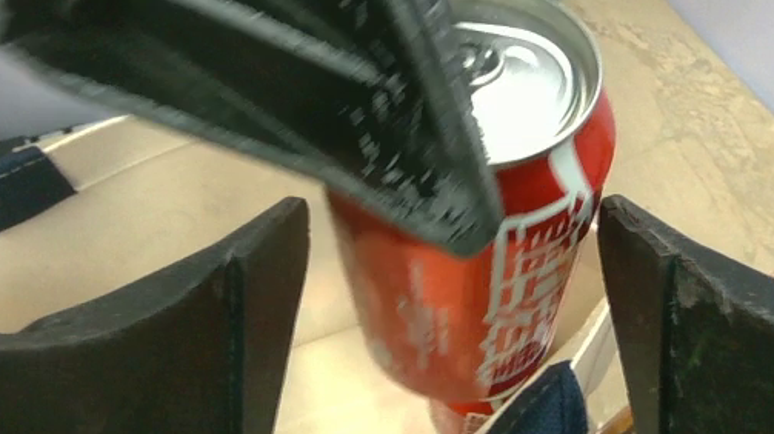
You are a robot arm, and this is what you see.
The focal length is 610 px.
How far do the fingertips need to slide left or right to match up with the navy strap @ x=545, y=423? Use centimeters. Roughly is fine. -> Right by 3 centimeters.
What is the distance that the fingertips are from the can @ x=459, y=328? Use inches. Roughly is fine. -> 1 inch.
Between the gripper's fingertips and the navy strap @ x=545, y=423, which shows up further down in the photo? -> In the photo, the navy strap @ x=545, y=423 appears further down.
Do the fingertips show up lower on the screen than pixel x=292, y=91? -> Yes.
